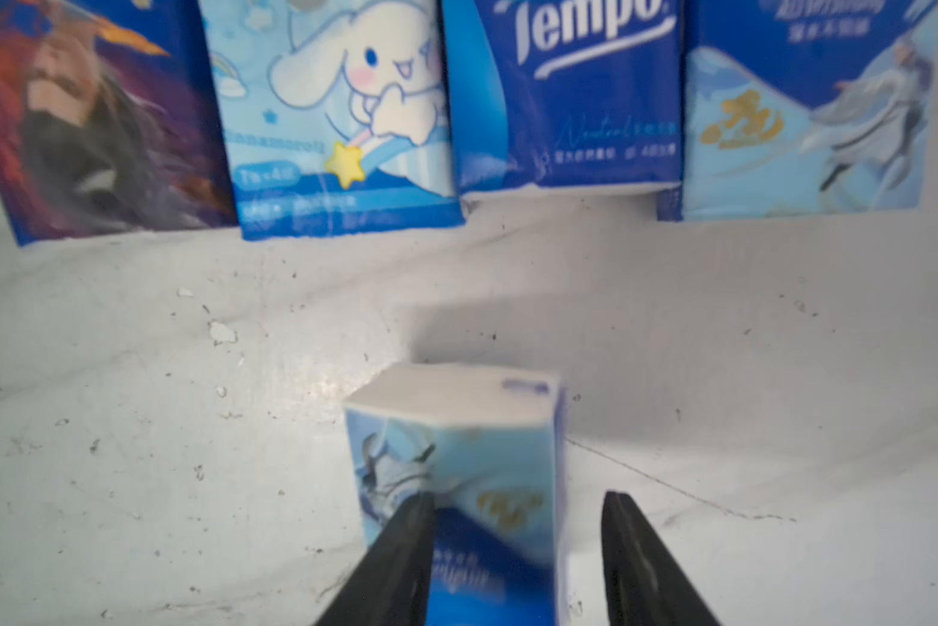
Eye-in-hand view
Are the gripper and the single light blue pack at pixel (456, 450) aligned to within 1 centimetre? No
